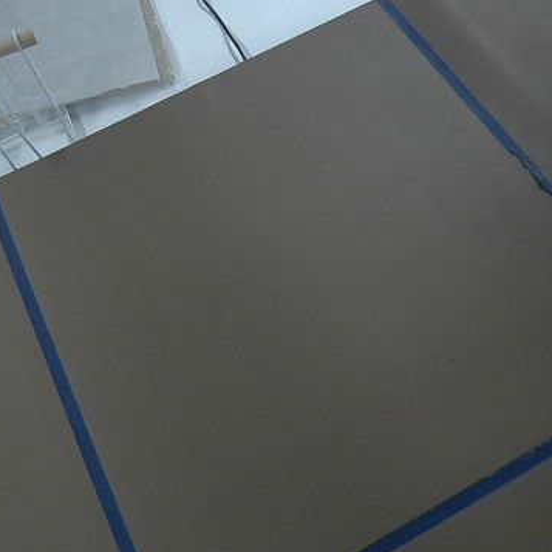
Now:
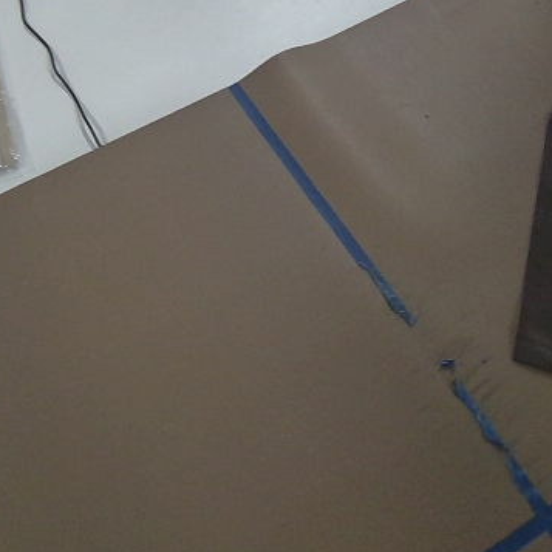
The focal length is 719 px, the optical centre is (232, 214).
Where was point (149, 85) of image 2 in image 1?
[288, 10]
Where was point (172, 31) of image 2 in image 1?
out of view
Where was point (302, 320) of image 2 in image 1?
[459, 197]
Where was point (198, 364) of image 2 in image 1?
[366, 232]
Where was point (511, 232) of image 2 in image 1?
out of view
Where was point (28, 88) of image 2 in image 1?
[178, 14]
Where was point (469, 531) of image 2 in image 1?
out of view
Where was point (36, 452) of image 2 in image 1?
[229, 302]
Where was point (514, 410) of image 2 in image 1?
out of view
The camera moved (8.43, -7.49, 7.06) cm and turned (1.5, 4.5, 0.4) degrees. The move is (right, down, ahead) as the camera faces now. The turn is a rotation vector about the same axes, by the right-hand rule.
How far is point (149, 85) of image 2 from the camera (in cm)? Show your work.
Match in image 1: (288, 10)
Lens distortion: small
Corrected for the turn = (288, 10) rotated by (-1.5, -4.5, -0.4) degrees = (230, 31)
Disparity in x = 230 - 149 = 81 px
Pixels from centre = 230 - 232 = -2 px
Depth = (focal length * move right - pixels from centre * move ahead) / disparity = (719 * 8.43 - (-2) * 7.06) / 81 = (6061.17 - (-14.12)) / 81 = 6075.29 / 81 = 75.0 cm
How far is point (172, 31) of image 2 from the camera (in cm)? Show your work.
Match in image 1: out of view, so can't triangulate
Depth: about 78.4 cm
